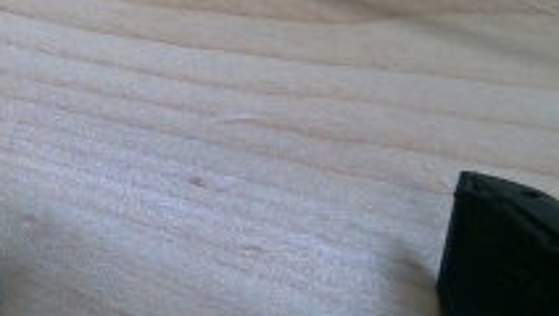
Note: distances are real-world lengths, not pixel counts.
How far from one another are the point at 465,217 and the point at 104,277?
0.059 m

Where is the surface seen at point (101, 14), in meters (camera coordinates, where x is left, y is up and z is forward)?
(0.040, 0.033, 0.127)

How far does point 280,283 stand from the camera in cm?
10.3

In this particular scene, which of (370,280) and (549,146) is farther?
(549,146)

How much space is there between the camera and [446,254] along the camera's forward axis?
0.102 meters

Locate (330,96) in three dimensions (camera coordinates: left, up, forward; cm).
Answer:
(-1.0, 1.3, 12.5)

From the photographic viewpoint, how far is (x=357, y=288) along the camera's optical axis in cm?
10.5

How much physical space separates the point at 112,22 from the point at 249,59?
0.105ft

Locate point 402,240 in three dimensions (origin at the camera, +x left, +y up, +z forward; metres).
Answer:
(-0.022, -0.015, 0.111)

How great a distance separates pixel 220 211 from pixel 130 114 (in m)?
0.028

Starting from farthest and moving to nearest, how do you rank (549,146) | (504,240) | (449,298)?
1. (549,146)
2. (449,298)
3. (504,240)

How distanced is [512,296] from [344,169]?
0.046m

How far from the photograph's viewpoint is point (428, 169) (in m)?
0.120

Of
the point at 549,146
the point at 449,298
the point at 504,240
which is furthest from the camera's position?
the point at 549,146

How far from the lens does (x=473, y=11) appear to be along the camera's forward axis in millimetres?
144

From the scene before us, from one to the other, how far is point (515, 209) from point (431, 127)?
1.90 inches

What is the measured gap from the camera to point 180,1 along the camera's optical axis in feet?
0.435

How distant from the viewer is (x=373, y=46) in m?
0.134

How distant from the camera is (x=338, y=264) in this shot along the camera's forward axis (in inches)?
4.20

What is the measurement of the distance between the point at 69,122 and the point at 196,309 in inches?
1.81

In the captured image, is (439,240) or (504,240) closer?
(504,240)

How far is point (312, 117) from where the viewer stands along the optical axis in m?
0.122
